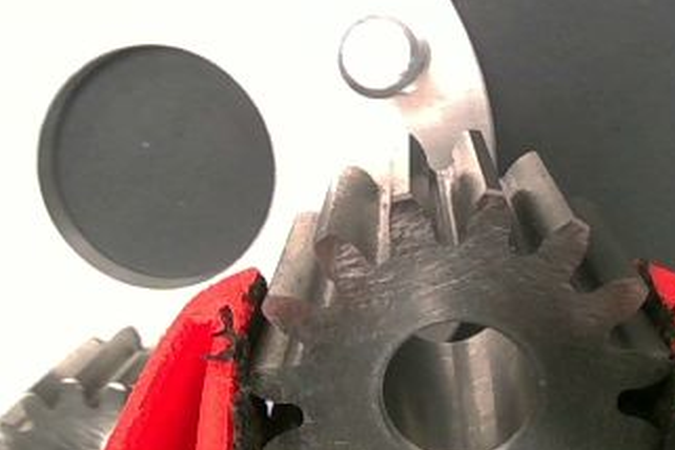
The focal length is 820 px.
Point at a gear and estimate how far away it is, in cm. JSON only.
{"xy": [455, 343], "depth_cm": 9.6}
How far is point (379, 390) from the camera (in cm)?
8.0
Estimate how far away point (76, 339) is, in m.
0.166
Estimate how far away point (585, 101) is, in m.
0.161
